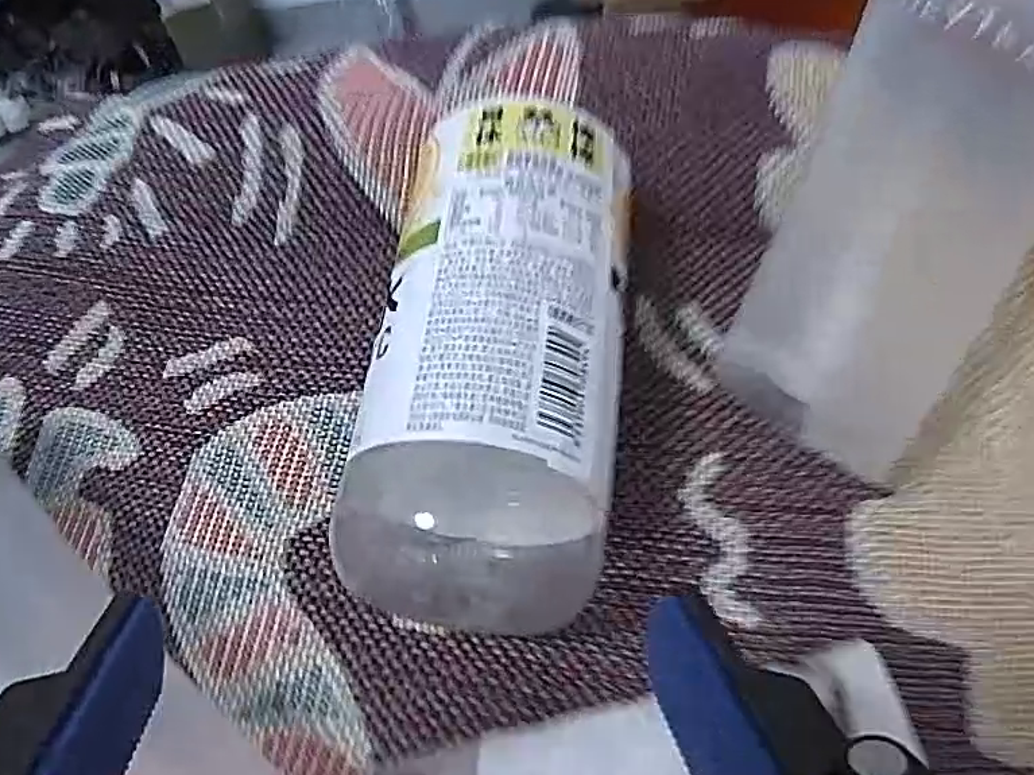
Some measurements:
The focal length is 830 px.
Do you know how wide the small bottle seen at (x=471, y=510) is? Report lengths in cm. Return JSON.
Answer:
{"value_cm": 5.8}
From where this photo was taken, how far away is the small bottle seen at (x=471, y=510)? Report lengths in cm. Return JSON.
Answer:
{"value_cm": 17.3}
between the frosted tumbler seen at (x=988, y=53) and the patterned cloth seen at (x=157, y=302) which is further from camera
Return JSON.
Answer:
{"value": "patterned cloth"}
